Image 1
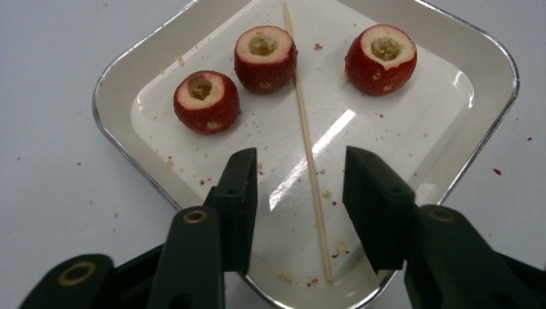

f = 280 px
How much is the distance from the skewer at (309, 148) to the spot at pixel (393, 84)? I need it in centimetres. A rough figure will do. 5 cm.
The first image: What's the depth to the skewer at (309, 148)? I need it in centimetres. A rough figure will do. 13 cm.
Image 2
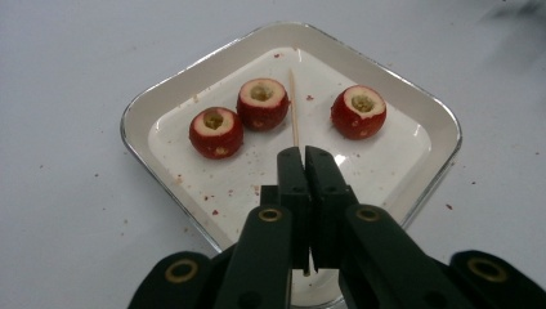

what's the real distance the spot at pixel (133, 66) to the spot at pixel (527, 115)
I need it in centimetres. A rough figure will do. 28 cm.
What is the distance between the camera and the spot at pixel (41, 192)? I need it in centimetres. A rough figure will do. 15 cm.
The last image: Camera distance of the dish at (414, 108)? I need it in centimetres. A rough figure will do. 18 cm.
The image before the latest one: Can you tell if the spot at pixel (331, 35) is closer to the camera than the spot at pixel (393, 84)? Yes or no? No.
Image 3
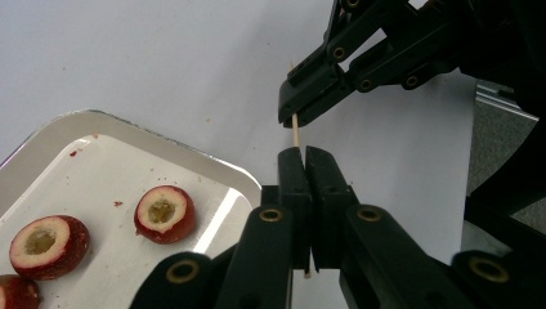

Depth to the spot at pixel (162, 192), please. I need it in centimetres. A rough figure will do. 15 cm.
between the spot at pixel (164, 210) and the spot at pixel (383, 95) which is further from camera The spot at pixel (383, 95).
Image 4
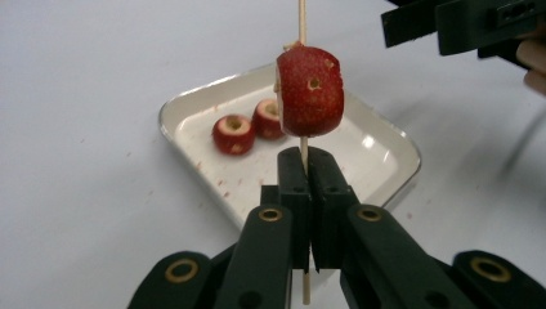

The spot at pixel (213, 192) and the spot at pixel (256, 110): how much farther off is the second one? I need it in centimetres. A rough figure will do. 4 cm.
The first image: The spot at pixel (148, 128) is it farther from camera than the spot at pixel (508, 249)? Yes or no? Yes.
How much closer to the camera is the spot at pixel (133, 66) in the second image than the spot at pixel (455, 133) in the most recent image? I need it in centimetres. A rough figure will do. 6 cm.
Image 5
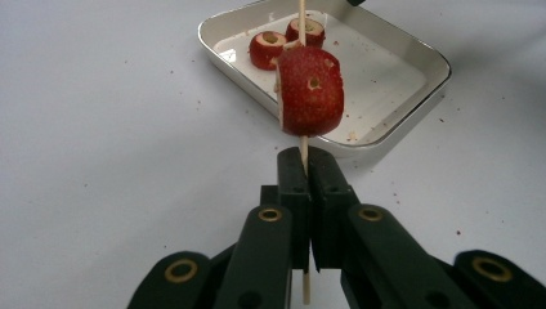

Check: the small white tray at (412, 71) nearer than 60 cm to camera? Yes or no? Yes.
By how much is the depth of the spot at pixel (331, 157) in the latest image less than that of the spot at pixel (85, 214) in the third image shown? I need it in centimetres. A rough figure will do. 7 cm.
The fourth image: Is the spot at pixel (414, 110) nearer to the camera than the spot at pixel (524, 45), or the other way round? The spot at pixel (524, 45).
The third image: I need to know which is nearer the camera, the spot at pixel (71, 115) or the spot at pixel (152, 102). The spot at pixel (71, 115).
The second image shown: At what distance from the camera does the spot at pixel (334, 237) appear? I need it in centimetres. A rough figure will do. 8 cm.
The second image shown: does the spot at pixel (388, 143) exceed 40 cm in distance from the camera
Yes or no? No.
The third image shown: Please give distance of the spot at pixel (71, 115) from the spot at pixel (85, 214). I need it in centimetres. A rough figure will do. 6 cm.
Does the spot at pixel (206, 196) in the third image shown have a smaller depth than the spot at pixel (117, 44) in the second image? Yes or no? Yes.
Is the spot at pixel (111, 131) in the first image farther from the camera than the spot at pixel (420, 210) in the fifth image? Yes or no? No.
